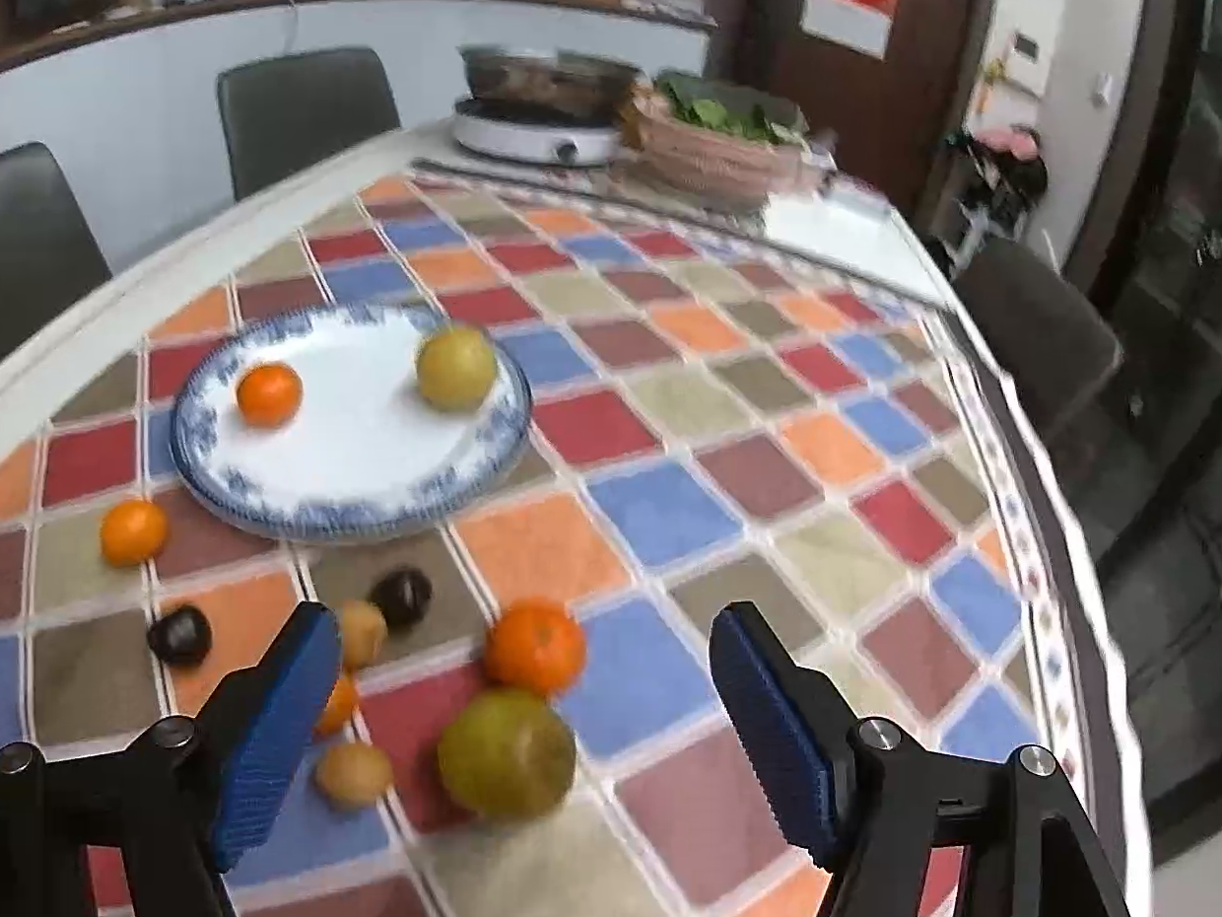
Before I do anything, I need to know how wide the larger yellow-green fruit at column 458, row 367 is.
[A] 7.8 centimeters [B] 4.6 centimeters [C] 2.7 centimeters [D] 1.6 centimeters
B

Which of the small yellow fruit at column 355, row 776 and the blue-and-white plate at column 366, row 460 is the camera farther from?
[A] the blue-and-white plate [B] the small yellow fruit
A

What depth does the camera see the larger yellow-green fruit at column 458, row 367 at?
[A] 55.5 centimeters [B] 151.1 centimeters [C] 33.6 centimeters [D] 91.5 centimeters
C

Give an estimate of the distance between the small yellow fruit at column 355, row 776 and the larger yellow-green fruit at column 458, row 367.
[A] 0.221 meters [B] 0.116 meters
A

